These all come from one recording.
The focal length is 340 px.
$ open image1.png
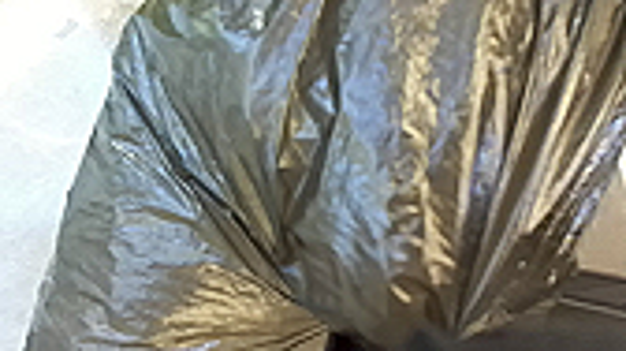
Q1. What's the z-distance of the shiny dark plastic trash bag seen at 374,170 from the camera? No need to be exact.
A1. 123 mm

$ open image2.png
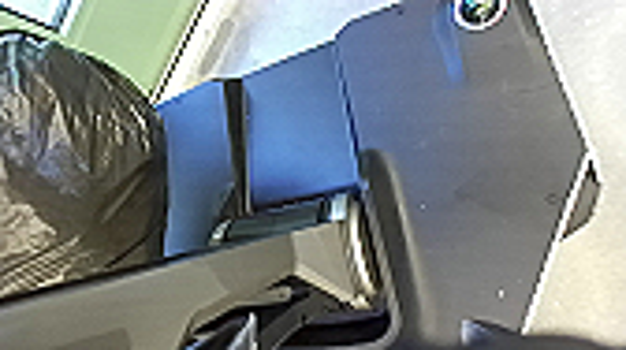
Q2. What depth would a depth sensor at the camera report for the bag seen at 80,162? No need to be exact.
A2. 296 mm

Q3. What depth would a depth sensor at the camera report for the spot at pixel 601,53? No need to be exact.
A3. 532 mm

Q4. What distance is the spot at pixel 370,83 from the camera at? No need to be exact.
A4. 401 mm

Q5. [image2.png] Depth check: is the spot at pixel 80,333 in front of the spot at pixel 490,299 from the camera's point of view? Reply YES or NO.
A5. YES

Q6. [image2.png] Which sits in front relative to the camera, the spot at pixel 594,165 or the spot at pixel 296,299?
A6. the spot at pixel 296,299

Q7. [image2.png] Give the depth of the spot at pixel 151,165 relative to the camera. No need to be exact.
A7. 346 mm

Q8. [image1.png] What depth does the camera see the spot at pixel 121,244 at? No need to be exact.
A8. 137 mm

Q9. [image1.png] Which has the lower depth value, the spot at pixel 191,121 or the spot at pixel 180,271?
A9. the spot at pixel 180,271

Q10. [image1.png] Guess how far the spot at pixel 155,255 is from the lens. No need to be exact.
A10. 130 mm

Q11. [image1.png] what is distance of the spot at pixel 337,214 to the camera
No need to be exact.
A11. 129 mm

